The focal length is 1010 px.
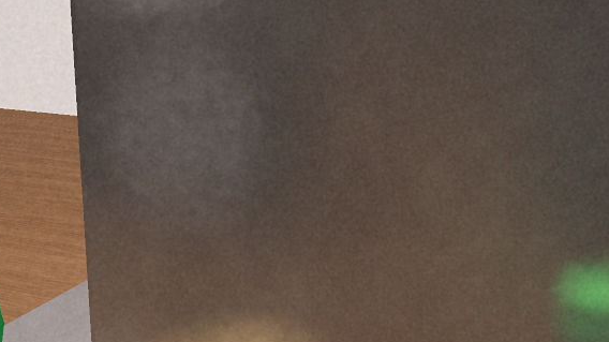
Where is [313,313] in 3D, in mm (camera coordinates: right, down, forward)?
(3, 54, 384)

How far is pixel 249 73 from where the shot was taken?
37.8 centimetres

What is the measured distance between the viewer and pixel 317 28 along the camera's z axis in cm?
35.5

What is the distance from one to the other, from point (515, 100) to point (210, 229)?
145 millimetres

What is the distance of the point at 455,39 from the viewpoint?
32.4 centimetres

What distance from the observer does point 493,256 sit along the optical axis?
332 mm

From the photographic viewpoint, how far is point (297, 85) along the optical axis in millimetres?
366

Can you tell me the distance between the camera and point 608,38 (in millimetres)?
294

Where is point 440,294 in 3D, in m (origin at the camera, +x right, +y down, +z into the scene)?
(0.047, 0.043, 0.348)

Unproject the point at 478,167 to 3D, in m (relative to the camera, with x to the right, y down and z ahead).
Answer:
(0.057, -0.001, 0.328)

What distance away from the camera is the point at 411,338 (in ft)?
1.177

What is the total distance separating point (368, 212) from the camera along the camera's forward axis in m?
0.359

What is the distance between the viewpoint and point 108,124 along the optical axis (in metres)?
0.430
